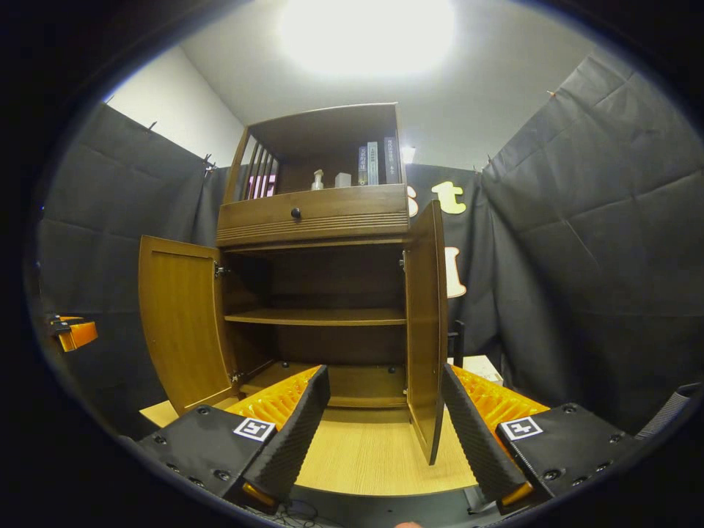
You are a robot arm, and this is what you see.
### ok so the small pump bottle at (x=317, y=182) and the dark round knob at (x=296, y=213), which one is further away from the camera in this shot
The small pump bottle

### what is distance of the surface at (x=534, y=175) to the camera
72.6 cm

